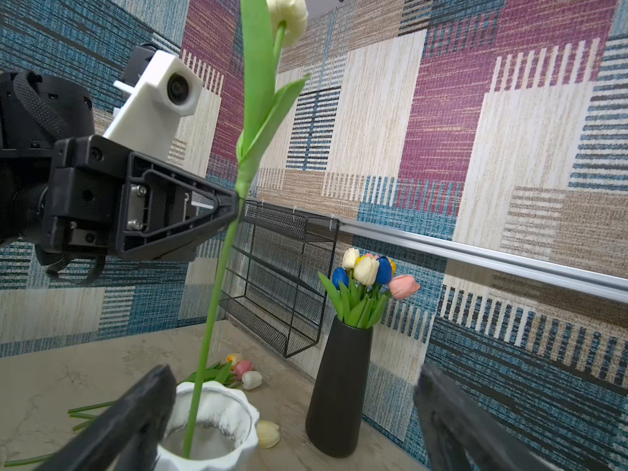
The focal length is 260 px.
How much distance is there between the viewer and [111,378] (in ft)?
1.62

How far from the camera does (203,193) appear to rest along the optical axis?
0.534 ft

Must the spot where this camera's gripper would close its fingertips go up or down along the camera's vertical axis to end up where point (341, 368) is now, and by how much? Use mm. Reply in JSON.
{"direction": "down", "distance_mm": 167}

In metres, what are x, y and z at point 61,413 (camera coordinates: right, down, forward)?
(-0.404, 0.267, 0.397)

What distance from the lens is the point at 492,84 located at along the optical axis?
0.52m

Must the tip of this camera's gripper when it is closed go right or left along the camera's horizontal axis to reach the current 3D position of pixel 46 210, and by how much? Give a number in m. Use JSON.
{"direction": "left", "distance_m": 0.145}

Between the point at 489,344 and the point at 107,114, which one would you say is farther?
the point at 107,114

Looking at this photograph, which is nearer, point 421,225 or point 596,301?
point 596,301

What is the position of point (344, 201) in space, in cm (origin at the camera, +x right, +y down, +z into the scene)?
(7.5, -8.3, 70.0)

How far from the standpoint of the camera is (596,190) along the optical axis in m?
0.43

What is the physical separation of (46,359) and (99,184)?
0.59 metres

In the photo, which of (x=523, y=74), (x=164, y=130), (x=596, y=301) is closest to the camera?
(x=164, y=130)

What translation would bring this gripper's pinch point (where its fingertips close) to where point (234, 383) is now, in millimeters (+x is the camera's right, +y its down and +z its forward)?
(-168, 257, 483)

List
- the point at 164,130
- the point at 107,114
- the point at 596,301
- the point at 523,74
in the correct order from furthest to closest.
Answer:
1. the point at 107,114
2. the point at 523,74
3. the point at 596,301
4. the point at 164,130

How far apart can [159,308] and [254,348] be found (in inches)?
12.06

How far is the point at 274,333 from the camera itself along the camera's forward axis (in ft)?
2.59

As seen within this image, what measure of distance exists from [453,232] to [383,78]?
38.1cm

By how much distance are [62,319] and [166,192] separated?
26.68 inches

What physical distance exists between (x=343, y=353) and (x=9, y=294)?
0.69 meters

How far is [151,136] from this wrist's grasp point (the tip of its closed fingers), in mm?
189

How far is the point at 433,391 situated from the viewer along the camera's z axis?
0.279 feet

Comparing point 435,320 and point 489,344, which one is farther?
point 435,320

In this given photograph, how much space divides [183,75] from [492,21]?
608mm

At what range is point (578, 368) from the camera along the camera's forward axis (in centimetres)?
44.0

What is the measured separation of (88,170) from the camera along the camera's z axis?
143 mm

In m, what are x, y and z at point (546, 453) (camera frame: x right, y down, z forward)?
(0.363, 0.321, 0.450)

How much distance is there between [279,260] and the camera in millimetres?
793
